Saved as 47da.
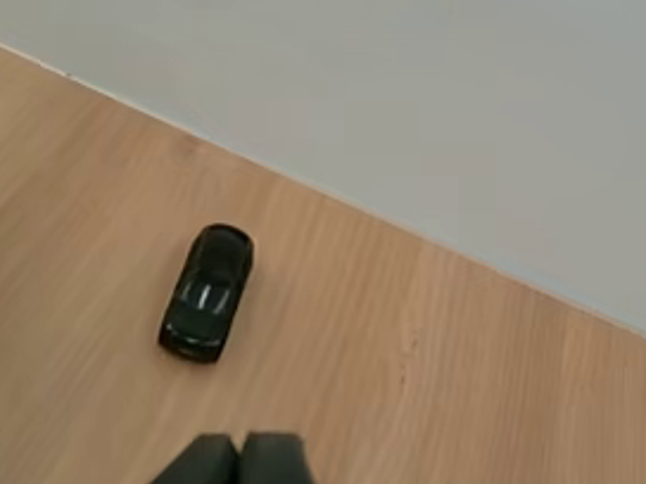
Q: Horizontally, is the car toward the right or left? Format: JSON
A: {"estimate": "left"}
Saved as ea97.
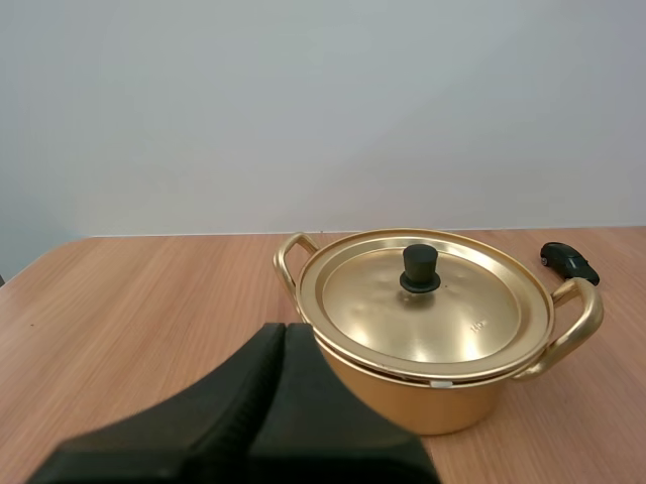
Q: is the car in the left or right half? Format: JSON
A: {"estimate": "right"}
